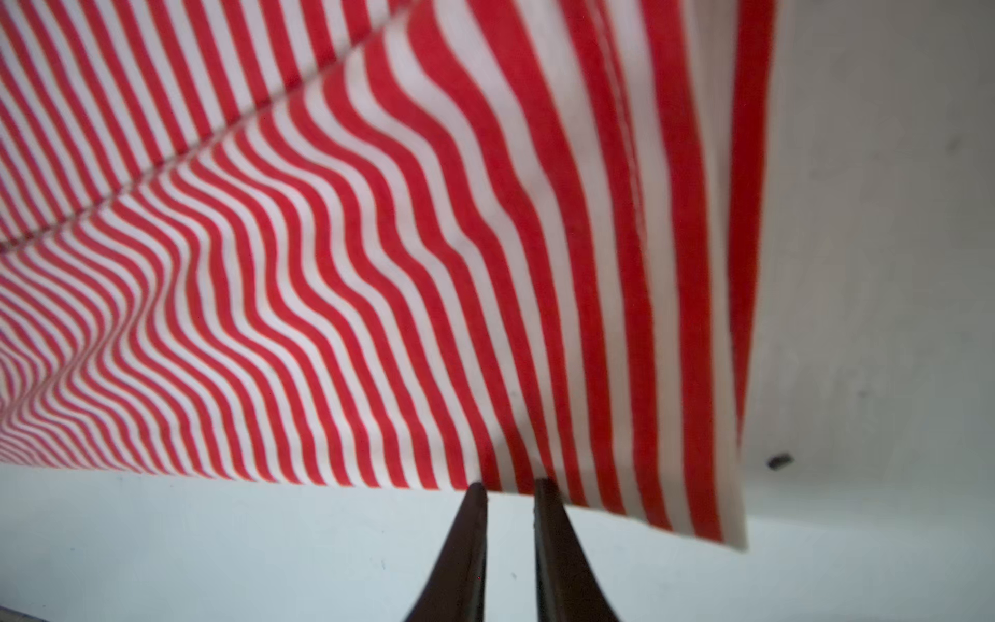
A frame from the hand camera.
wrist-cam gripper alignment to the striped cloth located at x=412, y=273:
left: 0.02 m; up: 0.06 m
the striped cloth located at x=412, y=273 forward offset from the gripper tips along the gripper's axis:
0.02 m
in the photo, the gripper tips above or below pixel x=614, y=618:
above
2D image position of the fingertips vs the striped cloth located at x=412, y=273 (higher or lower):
lower
